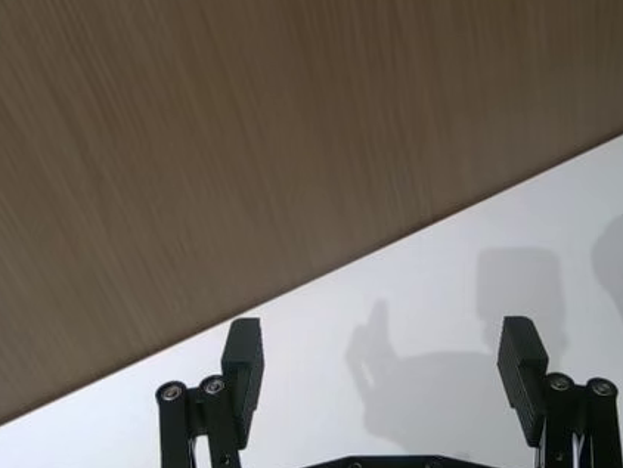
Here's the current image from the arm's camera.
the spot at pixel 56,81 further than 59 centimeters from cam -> Nope.
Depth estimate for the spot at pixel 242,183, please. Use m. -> Close to 0.38 meters.
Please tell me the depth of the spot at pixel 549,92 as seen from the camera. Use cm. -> It's 45 centimeters away.
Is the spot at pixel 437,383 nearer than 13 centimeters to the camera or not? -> Nope.
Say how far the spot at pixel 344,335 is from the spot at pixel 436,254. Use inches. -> 4 inches or so.
